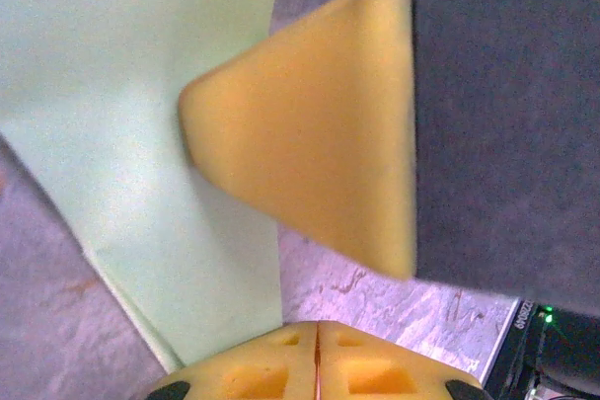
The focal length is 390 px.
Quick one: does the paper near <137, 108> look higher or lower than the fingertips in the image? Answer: Higher.
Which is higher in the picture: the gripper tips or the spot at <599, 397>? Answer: The gripper tips.
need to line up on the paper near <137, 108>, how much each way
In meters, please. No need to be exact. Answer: 0.03m left, then 0.06m up.
